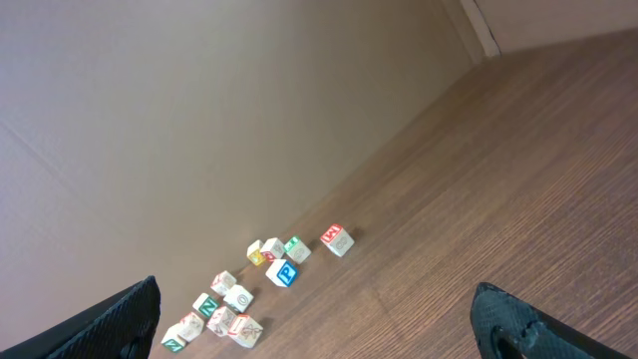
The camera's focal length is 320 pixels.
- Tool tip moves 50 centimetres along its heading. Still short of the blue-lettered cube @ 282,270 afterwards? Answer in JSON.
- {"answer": false}
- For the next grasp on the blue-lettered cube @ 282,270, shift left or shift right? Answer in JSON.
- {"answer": "left"}
